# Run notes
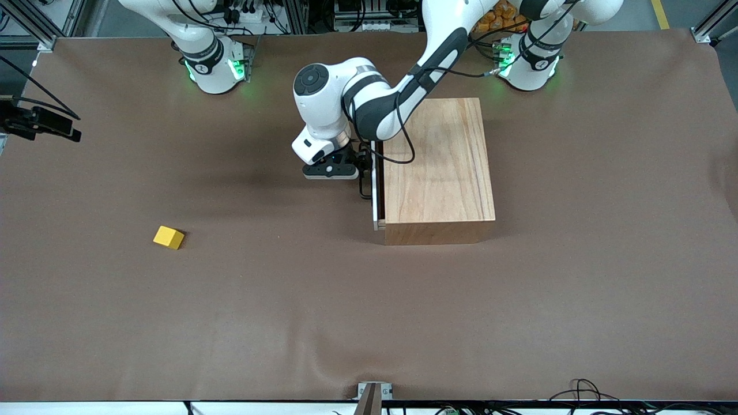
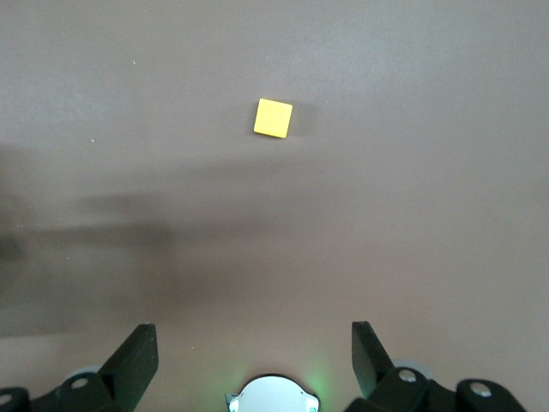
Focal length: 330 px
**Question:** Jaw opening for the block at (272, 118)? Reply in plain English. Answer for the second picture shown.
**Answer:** A gripper closing on the block at (272, 118) needs an opening of about 53 millimetres.

